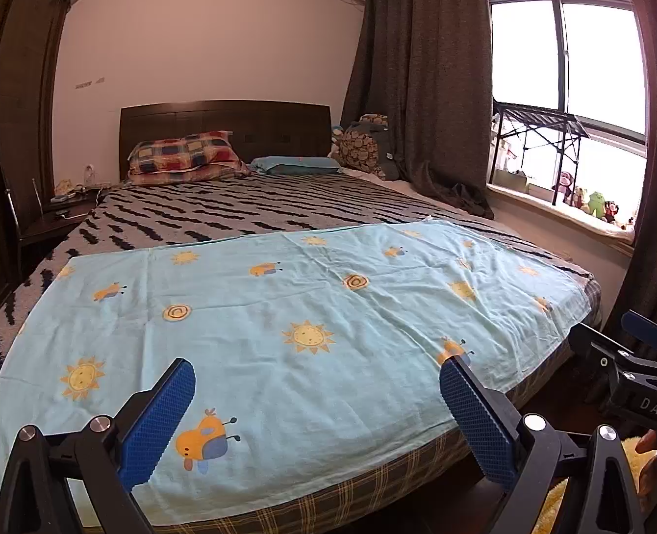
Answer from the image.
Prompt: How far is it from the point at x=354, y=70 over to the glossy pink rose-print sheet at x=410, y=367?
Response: No glossy pink rose-print sheet visible

Prompt: Let me know the depth of the bed at x=318, y=514.
Response: 22.0 centimetres

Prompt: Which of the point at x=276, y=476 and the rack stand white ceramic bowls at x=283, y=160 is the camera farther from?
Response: Not in frame

Prompt: Point to a light-blue sun-printed cotton sheet.
Response: x=269, y=322

